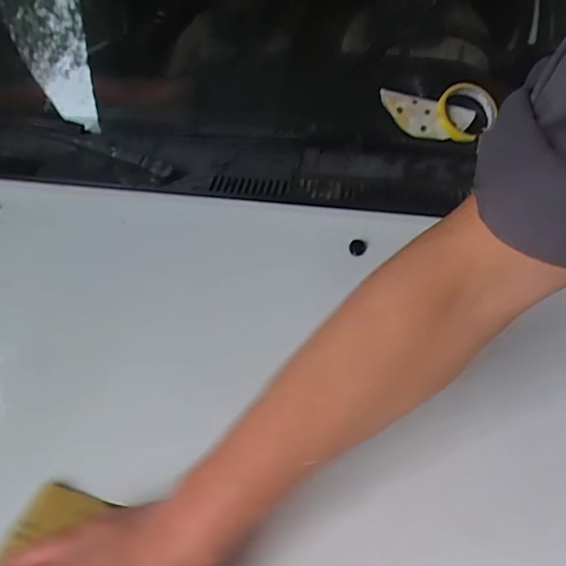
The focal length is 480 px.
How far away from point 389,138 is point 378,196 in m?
0.132

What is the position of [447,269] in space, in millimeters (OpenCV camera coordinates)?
(92, -7, 272)

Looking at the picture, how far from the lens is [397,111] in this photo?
0.736 m

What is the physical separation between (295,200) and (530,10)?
4.703 feet

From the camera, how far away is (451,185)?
65.7cm

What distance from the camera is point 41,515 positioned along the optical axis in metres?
0.350

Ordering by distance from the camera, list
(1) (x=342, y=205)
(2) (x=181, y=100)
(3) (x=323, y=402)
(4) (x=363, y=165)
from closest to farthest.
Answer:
(3) (x=323, y=402) → (1) (x=342, y=205) → (4) (x=363, y=165) → (2) (x=181, y=100)

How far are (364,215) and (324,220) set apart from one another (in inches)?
2.08

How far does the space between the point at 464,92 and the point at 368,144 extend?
163 mm

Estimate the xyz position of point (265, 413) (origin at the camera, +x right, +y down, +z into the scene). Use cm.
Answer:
(-1.1, 7.9, 29.2)

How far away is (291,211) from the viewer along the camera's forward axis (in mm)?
647

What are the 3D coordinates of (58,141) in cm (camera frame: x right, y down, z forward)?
(-35.4, -22.3, 76.2)

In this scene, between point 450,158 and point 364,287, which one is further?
point 450,158

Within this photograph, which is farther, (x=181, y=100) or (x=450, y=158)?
(x=181, y=100)

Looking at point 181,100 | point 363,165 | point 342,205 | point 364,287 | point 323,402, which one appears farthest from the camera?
point 181,100

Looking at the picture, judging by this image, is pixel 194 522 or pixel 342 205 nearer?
pixel 194 522

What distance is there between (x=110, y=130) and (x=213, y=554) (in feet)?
2.265

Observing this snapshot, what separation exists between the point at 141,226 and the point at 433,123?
47.0 cm

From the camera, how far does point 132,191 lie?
681mm

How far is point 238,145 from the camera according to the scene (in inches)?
29.47

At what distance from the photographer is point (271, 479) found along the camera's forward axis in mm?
292

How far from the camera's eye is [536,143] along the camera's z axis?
233mm

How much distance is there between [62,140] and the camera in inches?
30.00
